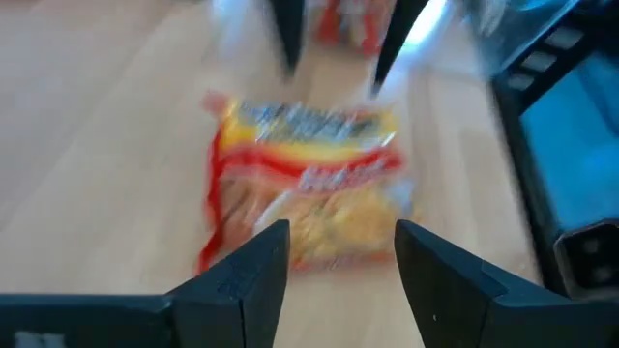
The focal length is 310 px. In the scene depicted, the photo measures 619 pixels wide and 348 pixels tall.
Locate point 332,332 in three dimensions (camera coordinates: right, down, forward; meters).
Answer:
(0.011, 0.086, 0.172)

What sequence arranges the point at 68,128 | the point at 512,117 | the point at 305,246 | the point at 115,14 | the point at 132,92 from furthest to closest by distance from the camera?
1. the point at 512,117
2. the point at 115,14
3. the point at 132,92
4. the point at 68,128
5. the point at 305,246

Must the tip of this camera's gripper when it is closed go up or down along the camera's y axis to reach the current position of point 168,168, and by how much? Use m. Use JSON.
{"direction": "up", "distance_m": 0.025}

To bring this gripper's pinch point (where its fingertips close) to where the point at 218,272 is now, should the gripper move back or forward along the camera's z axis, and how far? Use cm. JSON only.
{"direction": "back", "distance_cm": 4.1}

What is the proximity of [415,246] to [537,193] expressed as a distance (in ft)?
0.77

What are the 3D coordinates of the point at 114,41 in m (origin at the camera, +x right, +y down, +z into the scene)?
(-0.161, -0.111, 0.252)

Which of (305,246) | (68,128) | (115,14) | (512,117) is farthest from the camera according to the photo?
(512,117)

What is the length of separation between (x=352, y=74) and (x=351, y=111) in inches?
1.91

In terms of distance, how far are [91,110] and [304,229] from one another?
6.72 inches

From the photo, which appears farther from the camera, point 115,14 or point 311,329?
point 115,14

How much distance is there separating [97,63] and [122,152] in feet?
0.29

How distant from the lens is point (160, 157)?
8.10 inches

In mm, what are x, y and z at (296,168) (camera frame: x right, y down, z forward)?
(-9, -5, 180)

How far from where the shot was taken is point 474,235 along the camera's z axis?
0.746 ft

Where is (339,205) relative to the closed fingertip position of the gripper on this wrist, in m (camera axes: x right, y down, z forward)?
(0.006, -0.003, 0.071)

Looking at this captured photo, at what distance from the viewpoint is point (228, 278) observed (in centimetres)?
6.5

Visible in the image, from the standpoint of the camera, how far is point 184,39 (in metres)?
0.27

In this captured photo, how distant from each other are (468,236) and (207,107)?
0.21m

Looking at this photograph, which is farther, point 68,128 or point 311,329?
point 68,128

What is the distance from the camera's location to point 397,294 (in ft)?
0.63

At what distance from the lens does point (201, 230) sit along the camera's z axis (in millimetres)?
186

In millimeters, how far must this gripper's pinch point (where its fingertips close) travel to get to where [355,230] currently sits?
70

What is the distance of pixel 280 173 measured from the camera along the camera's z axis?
17.5cm

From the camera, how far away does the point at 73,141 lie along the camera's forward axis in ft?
0.65

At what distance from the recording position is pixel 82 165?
191mm

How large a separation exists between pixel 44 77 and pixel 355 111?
0.23 metres

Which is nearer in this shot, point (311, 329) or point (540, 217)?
point (311, 329)
